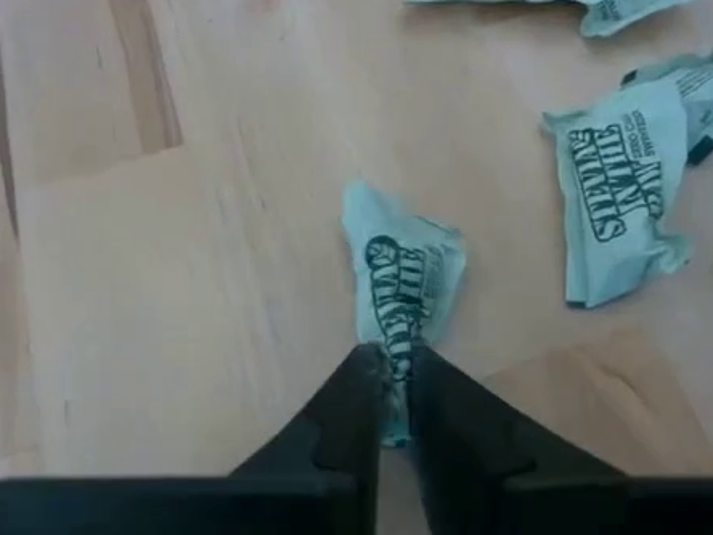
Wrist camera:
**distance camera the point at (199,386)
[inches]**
4.3 in

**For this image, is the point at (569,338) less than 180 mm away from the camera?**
Yes

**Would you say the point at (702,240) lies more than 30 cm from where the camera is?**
No

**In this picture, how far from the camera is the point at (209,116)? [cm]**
13.5 cm

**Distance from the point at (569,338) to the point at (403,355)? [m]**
0.038 m

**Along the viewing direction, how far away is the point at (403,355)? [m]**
0.105 m

